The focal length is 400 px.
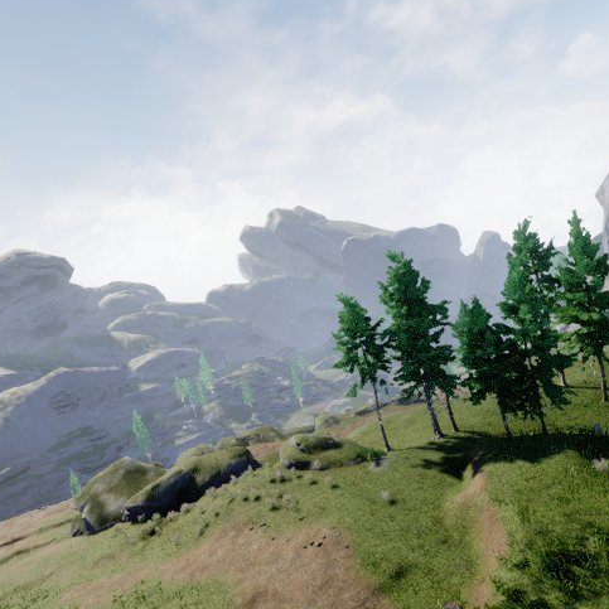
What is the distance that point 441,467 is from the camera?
24.6m

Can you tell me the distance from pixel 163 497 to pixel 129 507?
3.61 meters

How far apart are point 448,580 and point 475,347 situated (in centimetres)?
1240

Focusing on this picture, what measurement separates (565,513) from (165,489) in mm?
29843

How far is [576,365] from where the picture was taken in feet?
123

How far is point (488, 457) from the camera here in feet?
73.8

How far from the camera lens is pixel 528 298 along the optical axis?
2357 centimetres

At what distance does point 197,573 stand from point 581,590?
19.1 m

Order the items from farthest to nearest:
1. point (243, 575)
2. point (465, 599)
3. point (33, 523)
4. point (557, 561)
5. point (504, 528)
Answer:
1. point (33, 523)
2. point (243, 575)
3. point (504, 528)
4. point (465, 599)
5. point (557, 561)

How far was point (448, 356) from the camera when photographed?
26921 millimetres

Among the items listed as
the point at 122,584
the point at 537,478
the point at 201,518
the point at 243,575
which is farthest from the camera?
the point at 201,518

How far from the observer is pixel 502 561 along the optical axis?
15.4 metres

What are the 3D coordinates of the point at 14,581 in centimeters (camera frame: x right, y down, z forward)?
(-2383, 2296, 3226)

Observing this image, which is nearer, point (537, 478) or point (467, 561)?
point (467, 561)

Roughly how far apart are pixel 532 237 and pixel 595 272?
5694 mm

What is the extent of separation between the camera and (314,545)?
20.7 m

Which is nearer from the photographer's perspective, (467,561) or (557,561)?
(557,561)

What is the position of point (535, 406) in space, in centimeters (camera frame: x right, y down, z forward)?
(1330, 601, 2313)

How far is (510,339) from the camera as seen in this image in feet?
79.2

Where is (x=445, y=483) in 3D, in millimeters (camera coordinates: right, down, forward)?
(8114, 10411, 22875)

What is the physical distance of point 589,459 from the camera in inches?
732

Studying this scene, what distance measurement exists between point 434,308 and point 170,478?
26116 millimetres

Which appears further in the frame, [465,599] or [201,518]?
[201,518]
